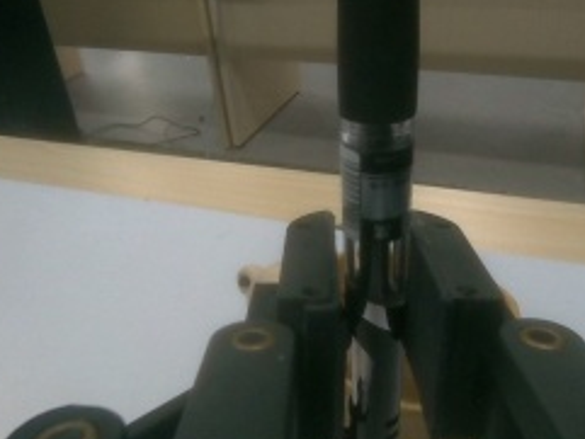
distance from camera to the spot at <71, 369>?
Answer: 269 mm
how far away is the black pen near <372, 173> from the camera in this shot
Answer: 80 mm
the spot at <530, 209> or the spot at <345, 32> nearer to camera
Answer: The spot at <345, 32>
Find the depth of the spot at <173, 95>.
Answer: 2407 mm
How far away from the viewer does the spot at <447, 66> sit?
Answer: 1485 mm
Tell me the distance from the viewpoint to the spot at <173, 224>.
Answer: 367 mm
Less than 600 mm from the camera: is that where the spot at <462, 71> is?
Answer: No
